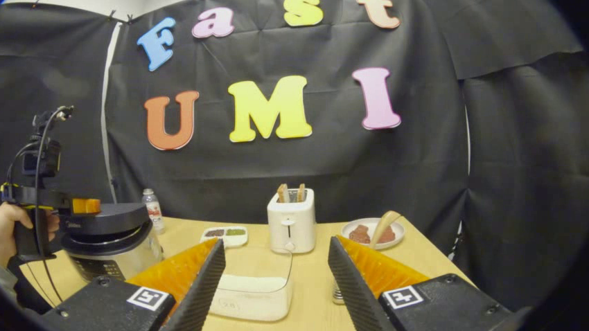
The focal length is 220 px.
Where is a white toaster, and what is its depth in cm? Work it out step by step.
Location: (289, 216)
Edges: (268, 221), (315, 220)
Apparent span = √((315 − 268)² + (221 − 220)²) = 47 px
Physical span ≈ 12.5 cm
Distance = focal length × physical span ÷ apparent span = 220 × 12.5 ÷ 47 = 58.5 cm
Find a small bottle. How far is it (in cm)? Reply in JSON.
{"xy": [151, 202], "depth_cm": 68.6}
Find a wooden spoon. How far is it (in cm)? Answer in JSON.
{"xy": [391, 216], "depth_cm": 37.6}
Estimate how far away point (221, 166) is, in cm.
93.4
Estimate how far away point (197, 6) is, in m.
0.93
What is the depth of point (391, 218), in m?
0.38
